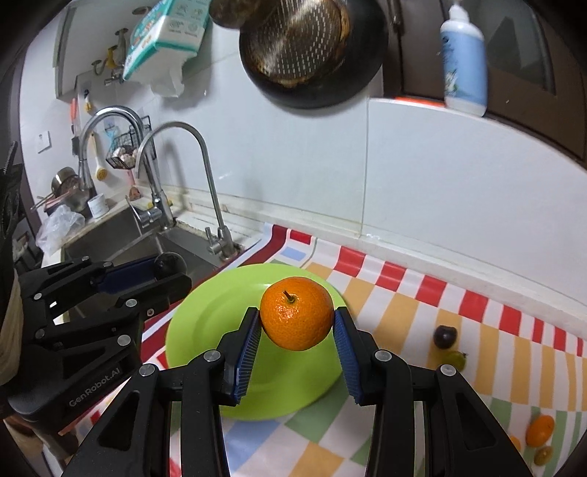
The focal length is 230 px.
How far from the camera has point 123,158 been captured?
0.51 m

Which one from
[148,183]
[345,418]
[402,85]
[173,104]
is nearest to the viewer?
[345,418]

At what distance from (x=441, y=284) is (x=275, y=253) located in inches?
10.86

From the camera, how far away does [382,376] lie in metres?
0.07

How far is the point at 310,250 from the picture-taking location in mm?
382

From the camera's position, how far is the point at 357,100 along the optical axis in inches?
9.24

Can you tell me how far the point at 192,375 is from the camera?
0.06m

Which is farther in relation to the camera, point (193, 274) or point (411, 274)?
point (193, 274)

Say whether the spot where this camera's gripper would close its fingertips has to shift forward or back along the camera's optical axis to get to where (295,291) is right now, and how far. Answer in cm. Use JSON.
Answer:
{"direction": "back", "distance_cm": 2.4}

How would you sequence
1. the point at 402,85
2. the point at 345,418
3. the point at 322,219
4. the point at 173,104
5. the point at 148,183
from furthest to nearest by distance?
the point at 148,183 > the point at 173,104 > the point at 322,219 > the point at 402,85 > the point at 345,418

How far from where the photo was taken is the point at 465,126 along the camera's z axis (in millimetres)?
176

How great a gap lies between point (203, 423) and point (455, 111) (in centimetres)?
32.6

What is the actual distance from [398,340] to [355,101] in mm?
303

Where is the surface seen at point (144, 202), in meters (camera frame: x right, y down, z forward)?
(-0.598, -0.197, 0.725)

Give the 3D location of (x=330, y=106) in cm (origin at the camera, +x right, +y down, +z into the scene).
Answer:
(4.5, -19.8, 25.9)

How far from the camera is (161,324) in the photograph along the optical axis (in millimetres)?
267

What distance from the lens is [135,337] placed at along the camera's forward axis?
0.266ft

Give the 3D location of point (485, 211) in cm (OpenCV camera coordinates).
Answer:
(24.1, -5.3, 21.0)

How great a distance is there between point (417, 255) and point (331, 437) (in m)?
0.26

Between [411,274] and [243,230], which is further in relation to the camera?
[243,230]

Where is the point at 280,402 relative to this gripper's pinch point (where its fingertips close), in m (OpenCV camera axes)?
(-0.016, 0.101, 0.045)

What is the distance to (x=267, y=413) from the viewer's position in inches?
6.44

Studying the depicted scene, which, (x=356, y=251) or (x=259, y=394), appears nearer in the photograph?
(x=259, y=394)

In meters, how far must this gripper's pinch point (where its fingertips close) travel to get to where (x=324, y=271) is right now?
0.22

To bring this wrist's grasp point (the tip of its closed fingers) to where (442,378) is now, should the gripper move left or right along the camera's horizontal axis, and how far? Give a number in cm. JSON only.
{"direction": "right", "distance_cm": 4.9}

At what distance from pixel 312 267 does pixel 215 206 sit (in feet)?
0.63

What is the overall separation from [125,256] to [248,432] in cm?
52.5
